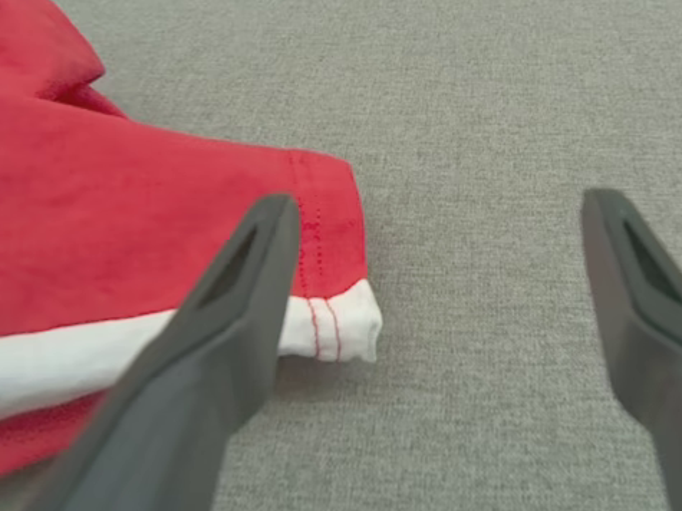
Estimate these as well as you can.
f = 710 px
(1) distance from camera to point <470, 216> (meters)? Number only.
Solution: 0.235
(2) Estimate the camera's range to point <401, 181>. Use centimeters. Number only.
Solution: 25.0
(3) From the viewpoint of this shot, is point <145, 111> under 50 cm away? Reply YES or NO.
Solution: YES.
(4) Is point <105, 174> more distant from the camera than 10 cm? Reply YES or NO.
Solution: YES.
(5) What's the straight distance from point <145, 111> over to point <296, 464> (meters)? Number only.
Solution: 0.173
